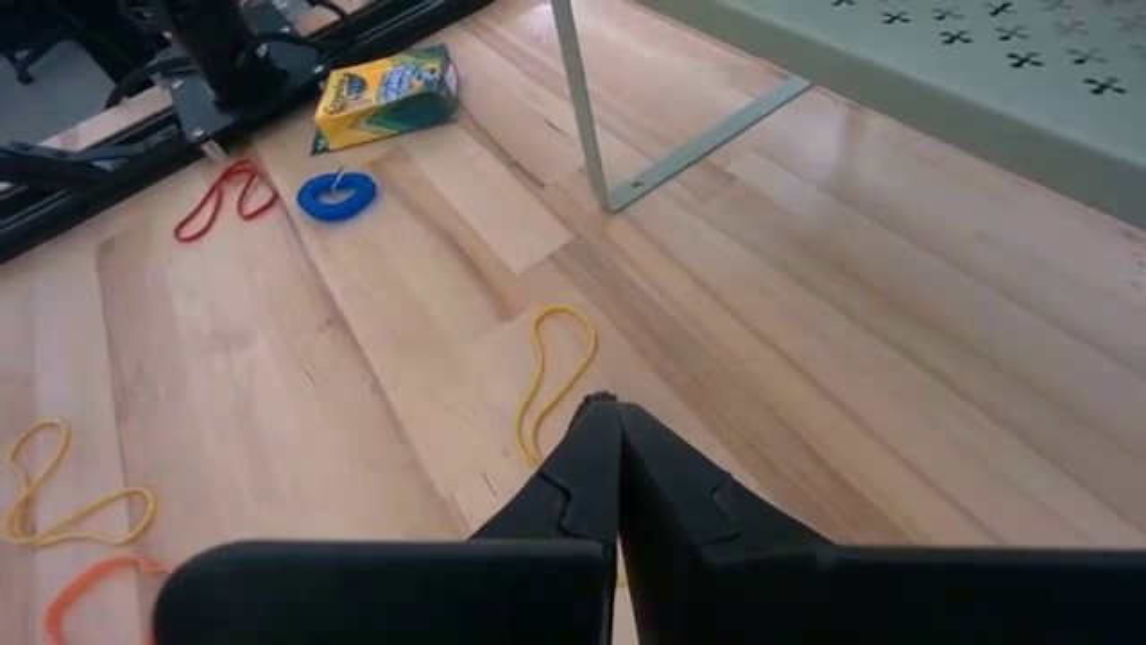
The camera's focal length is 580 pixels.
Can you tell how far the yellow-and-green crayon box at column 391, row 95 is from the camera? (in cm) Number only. 43.3
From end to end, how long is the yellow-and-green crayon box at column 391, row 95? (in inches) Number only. 4.3
